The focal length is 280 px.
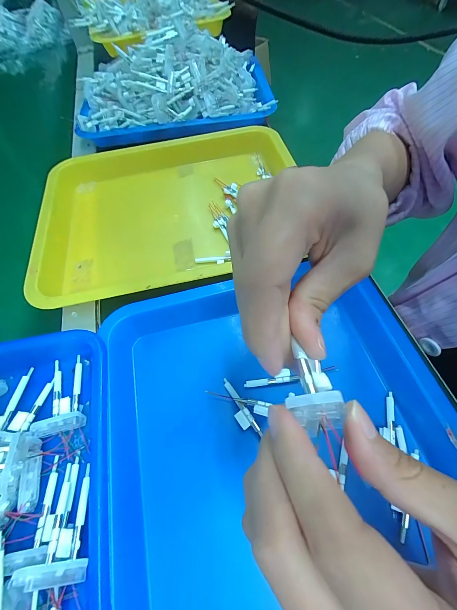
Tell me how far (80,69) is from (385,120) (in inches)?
33.81

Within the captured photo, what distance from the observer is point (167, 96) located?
0.43 meters

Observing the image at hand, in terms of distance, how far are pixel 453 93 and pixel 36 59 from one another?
105.3 cm

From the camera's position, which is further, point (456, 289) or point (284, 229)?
point (456, 289)

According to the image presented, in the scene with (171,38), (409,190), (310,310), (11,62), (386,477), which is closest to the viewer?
(386,477)

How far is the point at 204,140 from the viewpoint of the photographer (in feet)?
1.37

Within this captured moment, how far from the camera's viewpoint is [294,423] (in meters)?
0.10

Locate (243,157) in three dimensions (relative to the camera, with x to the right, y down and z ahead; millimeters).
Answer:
(24, -230, 435)

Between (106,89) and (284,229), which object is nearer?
(284,229)

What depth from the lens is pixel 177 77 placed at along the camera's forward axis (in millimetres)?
445

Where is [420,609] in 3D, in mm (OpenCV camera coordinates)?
(43, 69, 63)

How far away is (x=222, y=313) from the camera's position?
0.925 ft

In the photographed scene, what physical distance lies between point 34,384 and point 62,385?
24mm

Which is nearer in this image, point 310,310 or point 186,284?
point 310,310

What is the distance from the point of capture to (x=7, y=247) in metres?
1.03

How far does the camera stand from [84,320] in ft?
1.00

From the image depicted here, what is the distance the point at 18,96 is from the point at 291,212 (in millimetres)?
1164

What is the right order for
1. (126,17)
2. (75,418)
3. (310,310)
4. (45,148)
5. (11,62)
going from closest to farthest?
(310,310) < (75,418) < (126,17) < (11,62) < (45,148)

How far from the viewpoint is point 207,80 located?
0.44 m

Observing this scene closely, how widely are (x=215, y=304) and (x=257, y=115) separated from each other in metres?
0.35

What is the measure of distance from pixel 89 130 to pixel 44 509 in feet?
1.63

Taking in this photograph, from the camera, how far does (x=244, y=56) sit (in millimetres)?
518

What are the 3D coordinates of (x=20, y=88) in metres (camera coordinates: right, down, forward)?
(-0.623, -0.646, 0.835)
